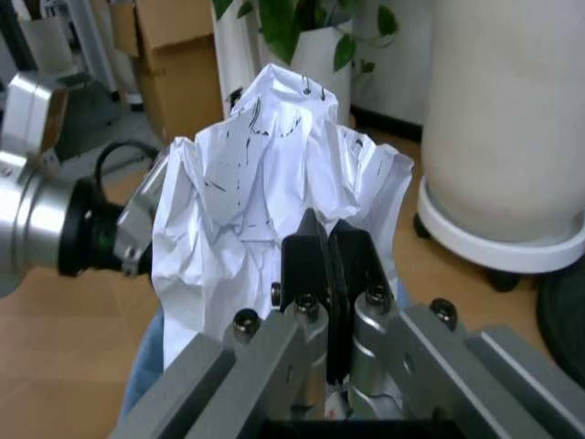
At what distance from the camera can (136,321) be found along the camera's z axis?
2.701 ft

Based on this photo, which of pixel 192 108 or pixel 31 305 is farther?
pixel 192 108

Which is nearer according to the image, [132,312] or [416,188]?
[132,312]

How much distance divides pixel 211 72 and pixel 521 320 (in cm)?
146.3

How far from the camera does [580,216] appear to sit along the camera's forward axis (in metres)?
0.68

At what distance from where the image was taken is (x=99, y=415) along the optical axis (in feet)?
2.13

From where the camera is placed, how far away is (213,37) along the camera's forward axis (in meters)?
1.47

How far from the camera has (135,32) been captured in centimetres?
136.6

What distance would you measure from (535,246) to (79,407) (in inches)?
42.12

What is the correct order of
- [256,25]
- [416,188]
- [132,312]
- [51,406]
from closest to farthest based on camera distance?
[51,406], [132,312], [416,188], [256,25]

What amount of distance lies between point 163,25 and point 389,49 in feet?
3.30

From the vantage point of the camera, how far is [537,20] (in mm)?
496

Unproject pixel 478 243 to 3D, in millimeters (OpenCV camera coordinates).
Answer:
(450, 42, 701)

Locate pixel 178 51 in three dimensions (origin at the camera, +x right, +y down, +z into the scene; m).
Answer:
(-0.526, -0.597, 1.394)

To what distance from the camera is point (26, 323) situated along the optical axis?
87.7 cm

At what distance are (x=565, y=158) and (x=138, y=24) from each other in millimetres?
1557

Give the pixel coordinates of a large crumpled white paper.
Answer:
[274,192]

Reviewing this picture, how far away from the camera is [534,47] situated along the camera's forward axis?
51.0cm
